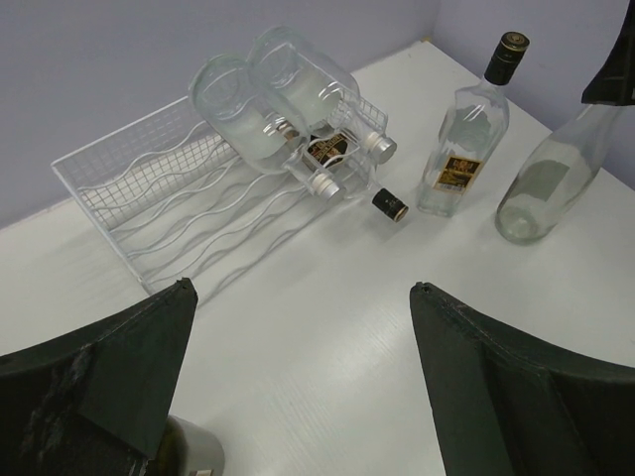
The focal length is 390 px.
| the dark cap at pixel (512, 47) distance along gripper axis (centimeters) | 32.4 |
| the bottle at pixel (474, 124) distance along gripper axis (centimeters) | 32.3 |
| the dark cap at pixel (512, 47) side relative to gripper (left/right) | right |
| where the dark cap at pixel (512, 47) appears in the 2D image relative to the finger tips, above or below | above |
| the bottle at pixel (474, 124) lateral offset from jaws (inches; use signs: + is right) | 7.5 |
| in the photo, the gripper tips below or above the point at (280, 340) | above |
